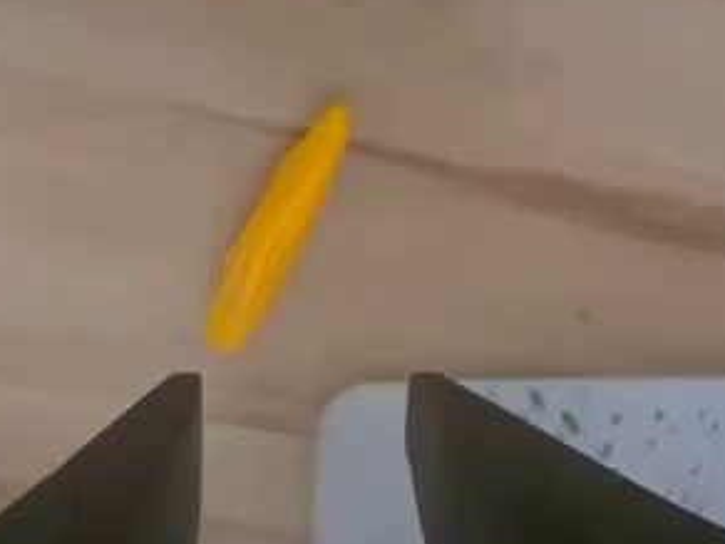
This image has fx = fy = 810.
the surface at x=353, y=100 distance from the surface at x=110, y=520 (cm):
12.2
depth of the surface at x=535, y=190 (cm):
18.8
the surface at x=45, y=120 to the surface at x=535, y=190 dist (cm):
10.9
